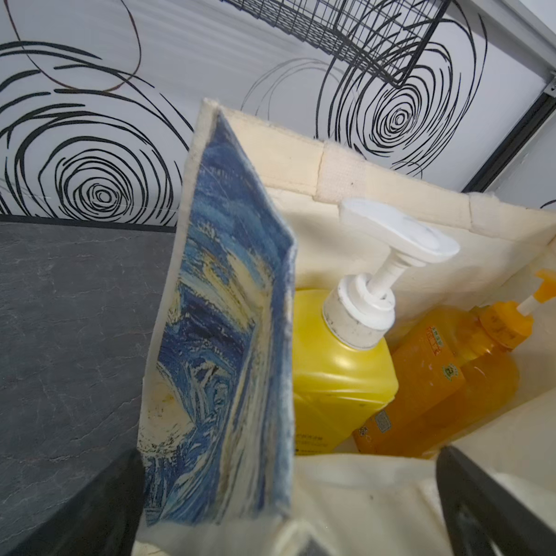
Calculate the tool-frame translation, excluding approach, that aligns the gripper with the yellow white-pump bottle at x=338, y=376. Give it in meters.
0.025 m right, 0.026 m down
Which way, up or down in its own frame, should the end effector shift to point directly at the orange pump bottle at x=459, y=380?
down
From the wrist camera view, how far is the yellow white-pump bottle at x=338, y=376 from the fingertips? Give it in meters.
around 0.071 m
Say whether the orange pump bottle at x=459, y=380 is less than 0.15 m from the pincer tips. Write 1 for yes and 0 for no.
0
